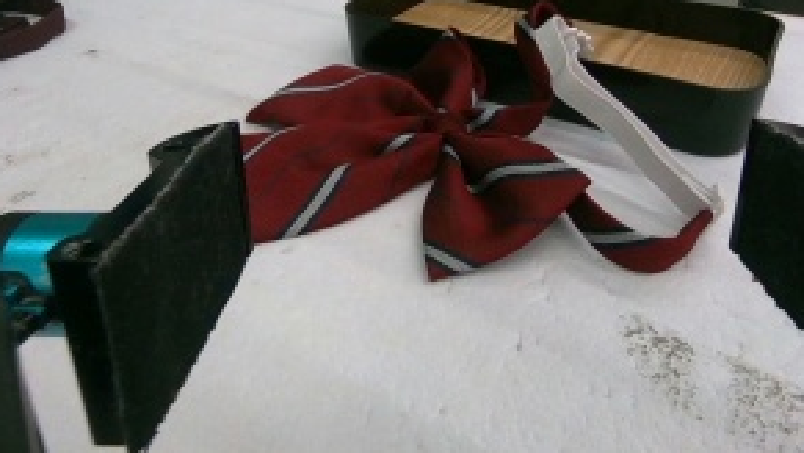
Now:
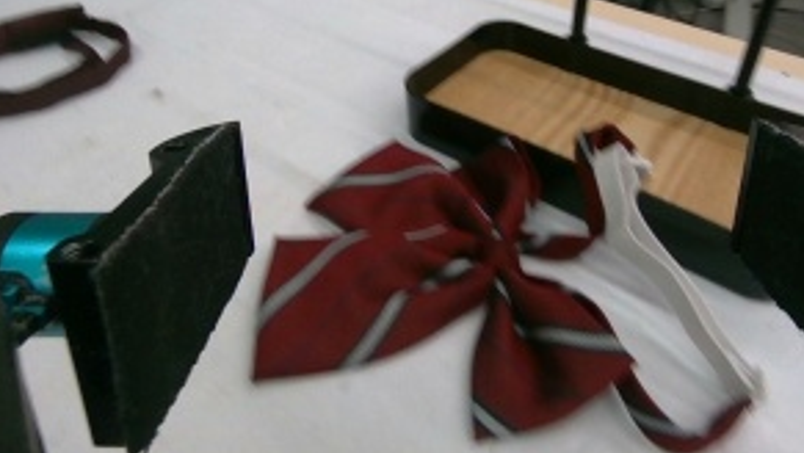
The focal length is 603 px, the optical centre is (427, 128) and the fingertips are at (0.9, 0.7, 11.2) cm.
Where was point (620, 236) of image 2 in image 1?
[564, 80]
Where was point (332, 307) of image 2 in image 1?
[273, 181]
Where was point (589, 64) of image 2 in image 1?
out of view
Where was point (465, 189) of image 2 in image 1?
[408, 83]
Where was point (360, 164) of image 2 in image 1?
[300, 79]
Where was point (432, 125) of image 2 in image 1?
[374, 52]
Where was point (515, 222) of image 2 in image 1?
[461, 102]
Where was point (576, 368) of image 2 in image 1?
[529, 198]
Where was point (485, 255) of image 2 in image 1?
[431, 127]
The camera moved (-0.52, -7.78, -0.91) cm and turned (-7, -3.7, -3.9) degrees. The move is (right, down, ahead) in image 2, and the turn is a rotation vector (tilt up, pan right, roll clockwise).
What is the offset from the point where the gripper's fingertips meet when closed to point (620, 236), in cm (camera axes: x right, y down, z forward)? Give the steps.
Match in image 1: (564, 80)
Lens distortion: small
With the camera's turn undone = (564, 80) rotated by (7, 3.7, 3.9) degrees = (614, 14)
Disparity in y = 14 - 236 = -222 px
Pixels from centre = 14 - 128 = -114 px
Depth = (focal length * move down - pixels from centre * move ahead) / disparity = (603 * (-7.78) - (-114) * (-0.91)) / (-222) = (-4691.34 - 103.74) / (-222) = -4795.08 / (-222) = 21.6 cm
Right of the camera = (x - centre x) * depth / focal length = (620 - 427) * 21.6 / 603 = 6.9 cm
Down from the camera = (y - centre y) * depth / focal length = (236 - 128) * 21.6 / 603 = 3.9 cm
Offset = (right, down, depth) - fingertips = (6.9, 3.9, 21.6) - (0.9, 0.7, 11.2) = (6.0, 3.2, 10.4) cm
Would closing now pinch that exact spot? no
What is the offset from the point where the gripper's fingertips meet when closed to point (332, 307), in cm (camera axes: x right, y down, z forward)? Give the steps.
Match in image 1: (273, 181)
Lens distortion: small
With the camera's turn undone = (273, 181) rotated by (7, 3.7, 3.9) degrees = (313, 98)
Disparity in y = 98 - 307 = -209 px
Pixels from centre = 98 - 128 = -30 px
Depth = (focal length * move down - pixels from centre * move ahead) / disparity = (603 * (-7.78) - (-30) * (-0.91)) / (-209) = (-4691.34 - 27.3) / (-209) = -4718.64 / (-209) = 22.6 cm
Right of the camera = (x - centre x) * depth / focal length = (332 - 427) * 22.6 / 603 = -3.6 cm
Down from the camera = (y - centre y) * depth / focal length = (307 - 128) * 22.6 / 603 = 6.7 cm
Offset = (right, down, depth) - fingertips = (-3.6, 6.7, 22.6) - (0.9, 0.7, 11.2) = (-4.5, 6.0, 11.4) cm
Would closing now pinch that exact spot? no
